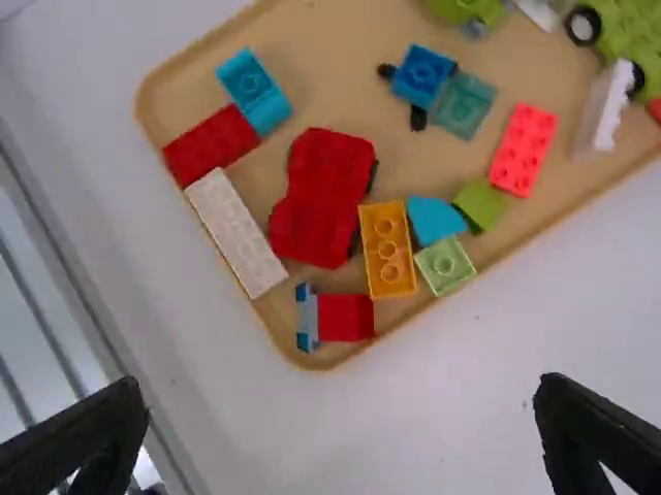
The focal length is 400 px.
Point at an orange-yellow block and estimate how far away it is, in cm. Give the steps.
Pixel: (388, 250)
Opposite edges: (379, 203), (394, 297)
Apparent span = √((394 - 379)² + (297 - 203)²) = 95 px
Physical span ≈ 6.5 cm
Depth = focal length · physical span / apparent span = 400 · 6.5 / 95 = 27.4 cm
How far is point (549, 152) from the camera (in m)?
0.298
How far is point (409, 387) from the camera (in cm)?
29.4
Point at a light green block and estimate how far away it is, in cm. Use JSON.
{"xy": [445, 265], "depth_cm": 27.5}
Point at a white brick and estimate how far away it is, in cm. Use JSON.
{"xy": [235, 233], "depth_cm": 29.3}
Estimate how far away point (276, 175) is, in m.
0.310
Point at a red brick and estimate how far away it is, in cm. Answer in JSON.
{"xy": [523, 150], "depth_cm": 28.9}
